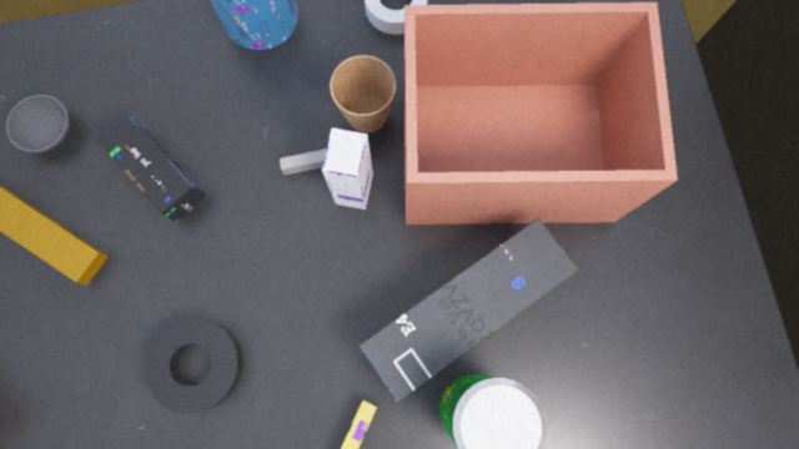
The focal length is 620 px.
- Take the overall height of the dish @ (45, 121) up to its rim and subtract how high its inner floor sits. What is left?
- Approx. 0.014 m
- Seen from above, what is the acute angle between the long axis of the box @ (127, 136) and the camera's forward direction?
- Approx. 43°
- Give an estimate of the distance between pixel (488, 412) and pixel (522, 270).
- Approx. 0.120 m
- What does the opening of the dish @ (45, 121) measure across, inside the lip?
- Approx. 0.047 m
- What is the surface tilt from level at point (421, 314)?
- Approx. 0°
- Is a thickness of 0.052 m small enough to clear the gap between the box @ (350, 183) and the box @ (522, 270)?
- Yep
